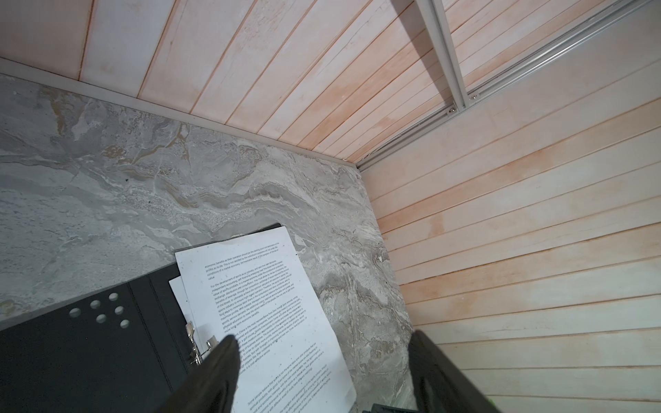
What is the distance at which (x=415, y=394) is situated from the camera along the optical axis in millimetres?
87

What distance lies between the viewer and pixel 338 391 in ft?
1.431

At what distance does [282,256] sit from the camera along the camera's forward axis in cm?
44.4

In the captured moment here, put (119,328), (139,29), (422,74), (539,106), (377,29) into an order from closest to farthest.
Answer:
1. (119,328)
2. (139,29)
3. (377,29)
4. (422,74)
5. (539,106)

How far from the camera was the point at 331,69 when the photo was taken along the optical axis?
0.453 m

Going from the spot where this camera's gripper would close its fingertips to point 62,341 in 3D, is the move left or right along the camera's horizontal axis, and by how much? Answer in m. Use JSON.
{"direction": "left", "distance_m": 0.241}

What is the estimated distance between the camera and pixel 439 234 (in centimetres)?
77.8

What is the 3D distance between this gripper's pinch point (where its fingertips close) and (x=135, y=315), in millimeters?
271

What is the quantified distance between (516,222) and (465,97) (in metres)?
0.362

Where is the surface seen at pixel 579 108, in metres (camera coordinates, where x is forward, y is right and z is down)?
(0.580, 0.644, -0.245)

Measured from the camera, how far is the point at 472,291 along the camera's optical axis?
0.726 meters

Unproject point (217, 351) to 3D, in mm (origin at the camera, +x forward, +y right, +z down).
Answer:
(82, -37, 46)

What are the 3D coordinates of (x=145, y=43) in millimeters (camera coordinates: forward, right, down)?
(303, -233, -208)

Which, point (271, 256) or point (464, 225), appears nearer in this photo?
point (271, 256)

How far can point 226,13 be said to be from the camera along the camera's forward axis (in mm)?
308

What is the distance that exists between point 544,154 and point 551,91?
6.03 inches

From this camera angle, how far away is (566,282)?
1.978 ft

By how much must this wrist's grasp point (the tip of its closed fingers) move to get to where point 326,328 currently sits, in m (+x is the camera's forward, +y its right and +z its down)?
(0.371, 0.006, 0.167)

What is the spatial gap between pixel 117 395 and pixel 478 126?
921 mm

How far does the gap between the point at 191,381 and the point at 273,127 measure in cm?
53.9

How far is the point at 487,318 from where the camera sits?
2.307ft

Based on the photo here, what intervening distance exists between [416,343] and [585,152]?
811 millimetres

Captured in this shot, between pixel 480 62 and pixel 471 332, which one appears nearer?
pixel 480 62

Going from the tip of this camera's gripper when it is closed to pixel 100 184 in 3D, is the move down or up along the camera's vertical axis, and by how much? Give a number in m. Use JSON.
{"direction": "up", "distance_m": 0.082}

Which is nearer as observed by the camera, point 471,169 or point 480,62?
point 480,62

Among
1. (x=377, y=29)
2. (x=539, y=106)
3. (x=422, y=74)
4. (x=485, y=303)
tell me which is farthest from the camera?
(x=485, y=303)

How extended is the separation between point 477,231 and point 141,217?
826mm
